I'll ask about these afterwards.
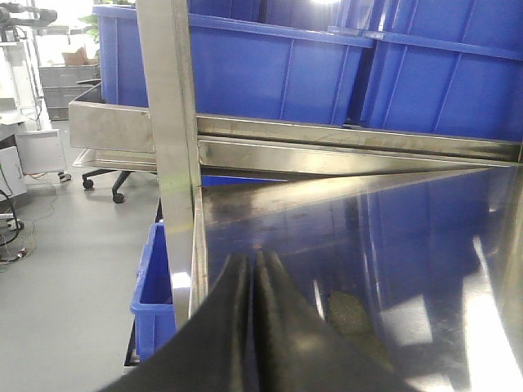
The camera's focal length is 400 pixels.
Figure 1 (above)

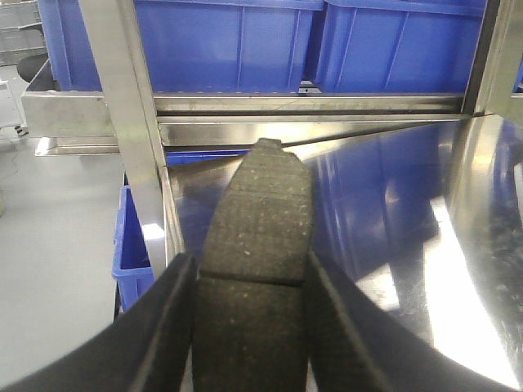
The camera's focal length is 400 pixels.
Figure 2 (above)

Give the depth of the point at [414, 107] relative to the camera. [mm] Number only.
762

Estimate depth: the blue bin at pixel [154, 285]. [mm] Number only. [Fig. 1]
911

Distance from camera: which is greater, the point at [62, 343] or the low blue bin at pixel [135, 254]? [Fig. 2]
point at [62, 343]

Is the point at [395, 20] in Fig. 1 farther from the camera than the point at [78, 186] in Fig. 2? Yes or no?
no

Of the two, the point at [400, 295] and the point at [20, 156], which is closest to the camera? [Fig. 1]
point at [400, 295]

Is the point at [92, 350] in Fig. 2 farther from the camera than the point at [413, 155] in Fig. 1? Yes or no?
no

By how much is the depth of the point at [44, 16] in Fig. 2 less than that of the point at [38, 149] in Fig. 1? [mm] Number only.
1993

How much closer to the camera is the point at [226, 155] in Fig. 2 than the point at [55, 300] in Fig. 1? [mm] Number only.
924

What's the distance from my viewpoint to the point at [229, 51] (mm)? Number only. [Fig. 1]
683

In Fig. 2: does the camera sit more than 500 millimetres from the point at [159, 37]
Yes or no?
yes

